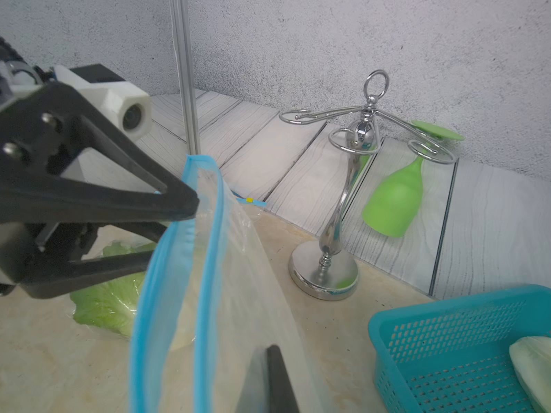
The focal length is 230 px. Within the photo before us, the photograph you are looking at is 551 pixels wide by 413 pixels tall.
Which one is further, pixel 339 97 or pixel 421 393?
pixel 339 97

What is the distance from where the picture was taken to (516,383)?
332 mm

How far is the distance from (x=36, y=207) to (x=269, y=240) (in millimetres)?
457

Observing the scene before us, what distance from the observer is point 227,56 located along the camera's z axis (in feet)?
1.87

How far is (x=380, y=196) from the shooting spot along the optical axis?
39.6 cm

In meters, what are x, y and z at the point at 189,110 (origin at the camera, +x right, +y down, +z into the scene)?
(-0.244, -0.250, 0.658)

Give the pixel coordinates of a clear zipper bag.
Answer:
[228, 285]

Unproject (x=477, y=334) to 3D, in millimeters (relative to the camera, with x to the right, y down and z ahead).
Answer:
(307, 181, 350)

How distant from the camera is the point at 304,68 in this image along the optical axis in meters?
0.48

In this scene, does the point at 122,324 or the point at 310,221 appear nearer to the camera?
the point at 122,324

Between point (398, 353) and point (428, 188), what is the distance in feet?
0.88

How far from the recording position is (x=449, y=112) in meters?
0.39

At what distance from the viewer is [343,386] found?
12.11 inches

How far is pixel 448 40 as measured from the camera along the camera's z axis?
0.36 meters

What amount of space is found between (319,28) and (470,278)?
509 mm

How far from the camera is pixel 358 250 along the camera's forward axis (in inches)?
21.02

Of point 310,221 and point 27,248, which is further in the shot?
point 310,221

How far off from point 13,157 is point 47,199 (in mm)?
16
